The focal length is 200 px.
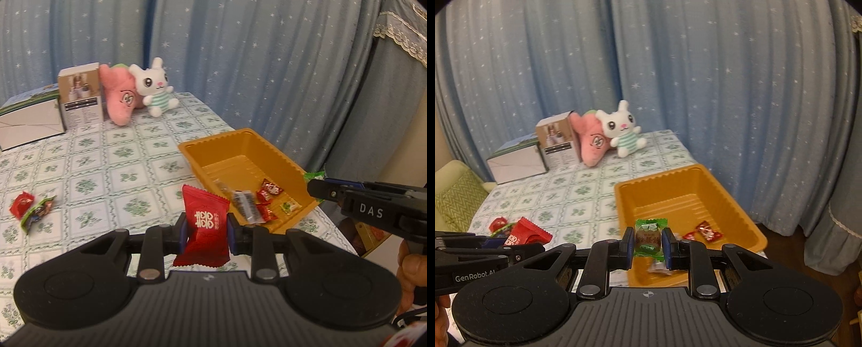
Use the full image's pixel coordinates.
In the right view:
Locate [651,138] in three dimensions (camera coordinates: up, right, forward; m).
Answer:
(0.189, 0.017, 0.805)

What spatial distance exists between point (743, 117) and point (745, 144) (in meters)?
0.14

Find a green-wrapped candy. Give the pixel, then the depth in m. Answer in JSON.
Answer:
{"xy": [650, 237], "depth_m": 0.131}

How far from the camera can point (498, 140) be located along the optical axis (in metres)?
1.05

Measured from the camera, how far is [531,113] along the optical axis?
903 mm

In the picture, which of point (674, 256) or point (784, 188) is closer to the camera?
point (674, 256)

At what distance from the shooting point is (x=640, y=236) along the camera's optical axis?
13.3 centimetres

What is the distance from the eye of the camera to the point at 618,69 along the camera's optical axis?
2.440 ft

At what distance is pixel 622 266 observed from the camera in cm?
9.0

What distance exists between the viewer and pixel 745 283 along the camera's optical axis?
5.7 centimetres

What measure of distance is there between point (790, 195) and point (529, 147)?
1.33 meters

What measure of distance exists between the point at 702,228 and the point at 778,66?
32.68 inches

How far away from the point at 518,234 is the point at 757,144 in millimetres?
1040

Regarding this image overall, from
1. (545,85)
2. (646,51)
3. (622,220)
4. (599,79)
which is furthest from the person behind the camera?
(545,85)

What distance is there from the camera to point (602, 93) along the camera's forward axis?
2.521 feet

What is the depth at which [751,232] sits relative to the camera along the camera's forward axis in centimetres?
28.5

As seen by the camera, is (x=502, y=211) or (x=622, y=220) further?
(x=502, y=211)

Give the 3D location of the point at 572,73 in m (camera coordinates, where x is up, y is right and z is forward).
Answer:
(0.523, -0.350, 0.791)
